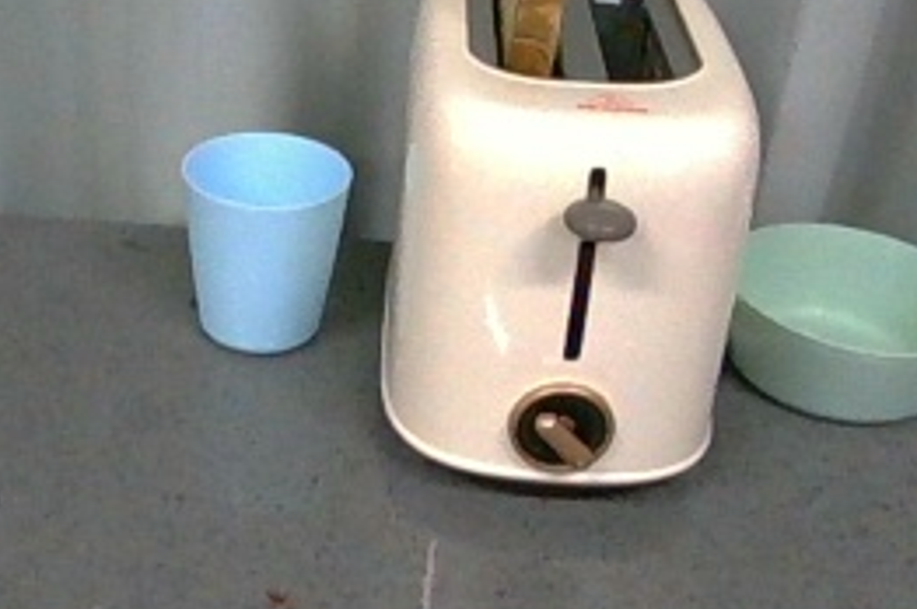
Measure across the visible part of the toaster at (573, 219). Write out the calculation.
True size ≈ 12.8 cm
Opposite edges: (399, 201), (747, 237)
Size in pixels = √((747 − 399)² + (237 − 201)²) = 350 px
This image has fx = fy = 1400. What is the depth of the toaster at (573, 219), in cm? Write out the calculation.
Distance from the camera = focal length × true size / size in pixels = 1400 × 12.8 / 350 = 51.2 cm
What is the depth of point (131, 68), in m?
0.728
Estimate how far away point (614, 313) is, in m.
0.512
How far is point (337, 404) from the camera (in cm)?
62.0
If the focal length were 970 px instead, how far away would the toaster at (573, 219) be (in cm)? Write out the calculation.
Distance from the camera = focal length × true size / size in pixels = 970 × 12.8 / 350 = 35.5 cm
